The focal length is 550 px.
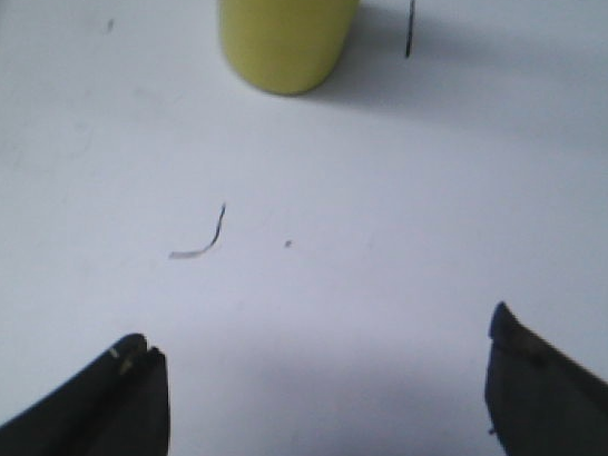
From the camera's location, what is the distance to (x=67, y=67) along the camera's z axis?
27.5cm

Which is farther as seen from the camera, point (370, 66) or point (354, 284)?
point (370, 66)

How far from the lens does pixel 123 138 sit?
27.2 cm

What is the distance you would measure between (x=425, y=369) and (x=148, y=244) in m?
0.148

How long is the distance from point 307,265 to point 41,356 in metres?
0.127

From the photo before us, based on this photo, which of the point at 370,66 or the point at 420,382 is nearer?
the point at 420,382

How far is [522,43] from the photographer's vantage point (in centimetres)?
31.9

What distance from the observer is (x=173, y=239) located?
0.872 feet

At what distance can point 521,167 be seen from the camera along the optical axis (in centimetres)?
30.2

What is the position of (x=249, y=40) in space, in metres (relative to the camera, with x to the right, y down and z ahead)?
(-0.023, -0.080, 0.233)

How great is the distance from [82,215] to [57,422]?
7.74 inches

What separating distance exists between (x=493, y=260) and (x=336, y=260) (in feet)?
0.276

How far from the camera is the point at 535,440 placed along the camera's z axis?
0.308 ft

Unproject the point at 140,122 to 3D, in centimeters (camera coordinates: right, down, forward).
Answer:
(-8.1, -5.2, 27.5)

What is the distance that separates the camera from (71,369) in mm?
248

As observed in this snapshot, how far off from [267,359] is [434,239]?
0.105 meters

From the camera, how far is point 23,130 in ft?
0.871

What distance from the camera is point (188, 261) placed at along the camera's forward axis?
0.265 metres

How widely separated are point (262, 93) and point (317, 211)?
6.9 centimetres

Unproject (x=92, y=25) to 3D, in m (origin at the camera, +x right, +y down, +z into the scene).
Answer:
(-0.107, -0.103, 0.282)
